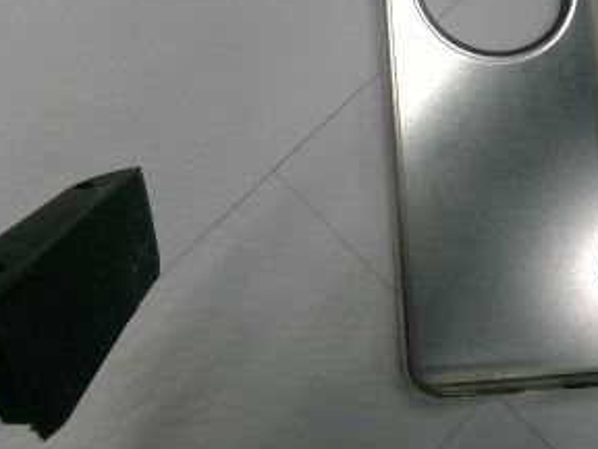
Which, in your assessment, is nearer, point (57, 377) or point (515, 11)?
point (57, 377)

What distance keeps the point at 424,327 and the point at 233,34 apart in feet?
0.362

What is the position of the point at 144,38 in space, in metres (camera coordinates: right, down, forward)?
(-0.049, -0.059, 0.149)

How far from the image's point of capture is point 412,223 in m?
0.137

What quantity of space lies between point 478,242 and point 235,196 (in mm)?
76

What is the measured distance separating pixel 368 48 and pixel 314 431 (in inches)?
4.70

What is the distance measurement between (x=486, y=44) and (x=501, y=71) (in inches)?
0.41

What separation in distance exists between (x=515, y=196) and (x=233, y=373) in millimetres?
102

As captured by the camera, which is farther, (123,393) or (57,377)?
(123,393)

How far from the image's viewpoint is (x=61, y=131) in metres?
0.147

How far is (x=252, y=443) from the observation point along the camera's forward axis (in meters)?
0.131

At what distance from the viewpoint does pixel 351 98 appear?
143 mm

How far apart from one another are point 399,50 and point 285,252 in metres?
0.075

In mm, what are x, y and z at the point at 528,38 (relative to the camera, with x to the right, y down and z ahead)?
(77, -62, 142)

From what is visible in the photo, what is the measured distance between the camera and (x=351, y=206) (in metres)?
0.139

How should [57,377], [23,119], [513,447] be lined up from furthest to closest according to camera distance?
1. [23,119]
2. [513,447]
3. [57,377]

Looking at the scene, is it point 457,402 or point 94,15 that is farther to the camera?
point 94,15

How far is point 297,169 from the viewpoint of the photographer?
5.56 inches

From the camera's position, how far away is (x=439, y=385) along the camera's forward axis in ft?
0.422

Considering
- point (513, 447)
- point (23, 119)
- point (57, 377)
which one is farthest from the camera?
point (23, 119)

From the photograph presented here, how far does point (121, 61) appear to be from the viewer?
5.86 inches

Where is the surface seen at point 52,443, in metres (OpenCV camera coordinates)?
(-0.068, 0.062, 0.135)

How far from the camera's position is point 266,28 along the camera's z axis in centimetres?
14.8
